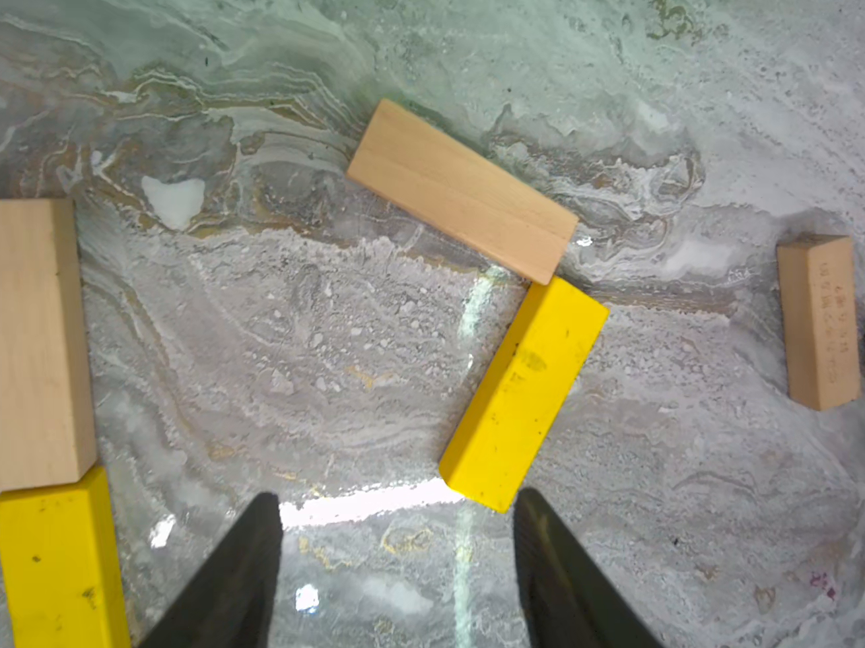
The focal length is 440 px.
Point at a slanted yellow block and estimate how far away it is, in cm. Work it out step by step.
Pixel: (524, 395)
Opposite edges: (468, 498), (576, 288)
Size in the image = sqrt((576 - 468)**2 + (498 - 288)**2) = 236 px
True size ~ 9.0 cm
Depth = focal length * true size / size in the image = 440 * 9.0 / 236 = 16.8 cm
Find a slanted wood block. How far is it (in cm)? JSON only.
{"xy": [461, 192], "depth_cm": 16.6}
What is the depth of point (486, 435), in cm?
17.7
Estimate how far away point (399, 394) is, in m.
0.184
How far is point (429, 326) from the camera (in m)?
0.184
